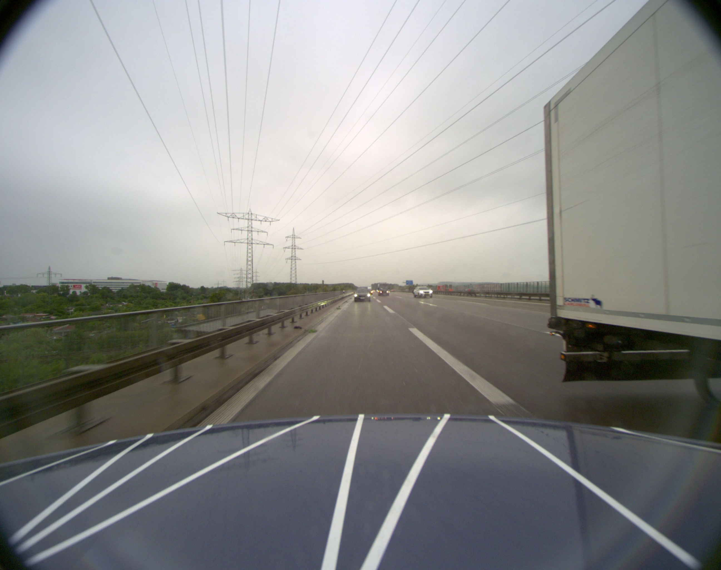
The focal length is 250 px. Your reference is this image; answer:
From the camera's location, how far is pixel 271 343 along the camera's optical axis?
7261 mm

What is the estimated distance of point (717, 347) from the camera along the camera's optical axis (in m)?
1.79

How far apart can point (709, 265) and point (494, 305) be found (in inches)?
119

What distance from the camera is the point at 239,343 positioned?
531cm

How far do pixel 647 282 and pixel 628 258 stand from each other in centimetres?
28

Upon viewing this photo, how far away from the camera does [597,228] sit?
2.68 m

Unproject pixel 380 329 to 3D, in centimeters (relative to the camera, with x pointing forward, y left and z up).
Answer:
(1069, -76, -174)

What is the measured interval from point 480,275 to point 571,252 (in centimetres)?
219

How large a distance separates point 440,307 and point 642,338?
61.5 ft

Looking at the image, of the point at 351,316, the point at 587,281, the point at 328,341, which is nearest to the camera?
the point at 587,281

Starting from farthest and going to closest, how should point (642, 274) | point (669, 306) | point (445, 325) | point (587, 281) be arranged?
point (445, 325) > point (587, 281) > point (642, 274) > point (669, 306)

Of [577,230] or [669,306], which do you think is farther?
[577,230]

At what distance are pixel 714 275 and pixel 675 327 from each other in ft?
1.50

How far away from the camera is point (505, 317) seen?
4.48 m

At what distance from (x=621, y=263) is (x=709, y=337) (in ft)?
2.81

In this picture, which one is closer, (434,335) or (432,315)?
(434,335)

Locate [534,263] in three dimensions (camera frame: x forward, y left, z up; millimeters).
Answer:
(3684, -2515, 345)

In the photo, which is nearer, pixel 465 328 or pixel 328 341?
pixel 328 341

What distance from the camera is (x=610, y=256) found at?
100 inches

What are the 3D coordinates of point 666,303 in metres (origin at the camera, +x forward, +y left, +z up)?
(2.10, -2.52, -0.13)

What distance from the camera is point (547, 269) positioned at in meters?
3.42

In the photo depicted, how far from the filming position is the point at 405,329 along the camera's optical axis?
1012 cm

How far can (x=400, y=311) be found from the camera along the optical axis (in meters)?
18.3
